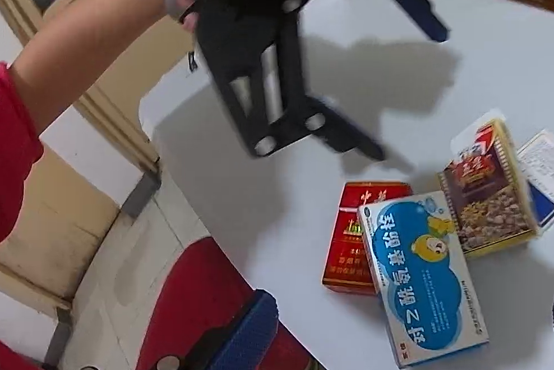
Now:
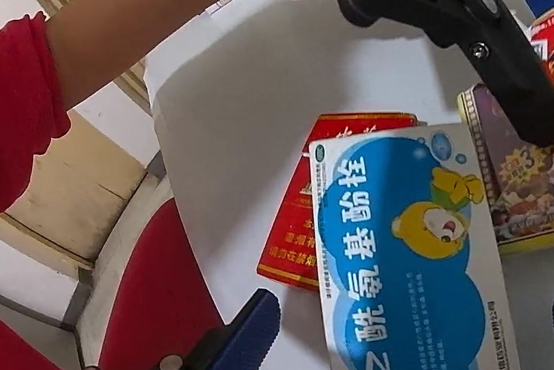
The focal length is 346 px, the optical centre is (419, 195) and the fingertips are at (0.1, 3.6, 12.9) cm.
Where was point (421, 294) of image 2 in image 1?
[429, 279]
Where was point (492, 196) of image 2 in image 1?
[458, 229]
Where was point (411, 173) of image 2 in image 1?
[417, 220]
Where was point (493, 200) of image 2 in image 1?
[459, 231]
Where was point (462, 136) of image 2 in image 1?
[441, 198]
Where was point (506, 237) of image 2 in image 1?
[467, 249]
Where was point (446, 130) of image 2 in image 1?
[432, 196]
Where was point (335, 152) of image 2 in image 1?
[375, 211]
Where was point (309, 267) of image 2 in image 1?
[358, 275]
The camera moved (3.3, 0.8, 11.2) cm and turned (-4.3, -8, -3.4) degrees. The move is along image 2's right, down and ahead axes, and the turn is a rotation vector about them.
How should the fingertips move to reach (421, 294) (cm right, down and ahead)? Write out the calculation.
Same point in image 1: (429, 279)
Lens distortion: small
Without the rotation = (429, 279) rotated by (4.3, 8, 3.4) degrees = (473, 255)
Shift in x = 473 - 421 = 52 px
Pixels from centre = 473 - 419 = 54 px
Depth = (focal length * move right - pixels from centre * move ahead) / shift = (346 * 3.3 - 54 * 11.2) / 52 = (1141.8 - 604.8) / 52 = 537 / 52 = 10.3 cm
Right of the camera = (x - centre x) * depth / focal length = (421 - 419) * 10.3 / 346 = 0.1 cm
Down from the camera = (y - centre y) * depth / focal length = (294 - 195) * 10.3 / 346 = 2.9 cm
From the fingertips = (right, down, depth) - fingertips = (0.1, 2.9, 10.3) - (0.1, 3.6, 12.9) = (0.0, -0.7, -2.6) cm
Between the fingers? maybe
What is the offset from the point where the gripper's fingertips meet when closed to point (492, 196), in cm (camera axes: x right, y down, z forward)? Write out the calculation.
Same point in image 1: (458, 229)
Lens distortion: small
Without the rotation = (458, 229) rotated by (4.3, 8, 3.4) degrees = (506, 207)
Shift in x = 506 - 492 = 14 px
Pixels from centre = 506 - 419 = 87 px
Depth = (focal length * move right - pixels from centre * move ahead) / shift = (346 * 3.3 - 87 * 11.2) / 14 = (1141.8 - 974.4) / 14 = 167.4 / 14 = 12.0 cm
Right of the camera = (x - centre x) * depth / focal length = (492 - 419) * 12.0 / 346 = 2.5 cm
Down from the camera = (y - centre y) * depth / focal length = (196 - 195) * 12.0 / 346 = 0.0 cm
From the fingertips = (right, down, depth) - fingertips = (2.5, 0.0, 12.0) - (0.1, 3.6, 12.9) = (2.4, -3.6, -0.9) cm
Between the fingers? no
